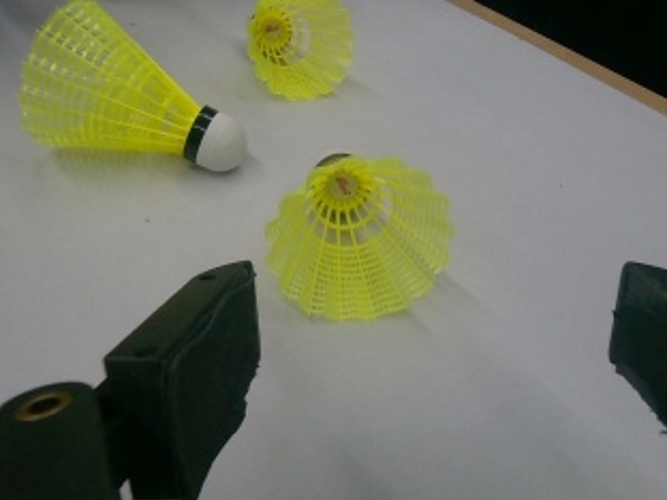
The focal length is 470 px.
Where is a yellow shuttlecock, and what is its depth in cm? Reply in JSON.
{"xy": [360, 233], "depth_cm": 20.1}
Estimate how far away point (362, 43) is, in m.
0.356
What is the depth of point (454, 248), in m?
0.216
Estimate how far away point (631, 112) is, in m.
0.365
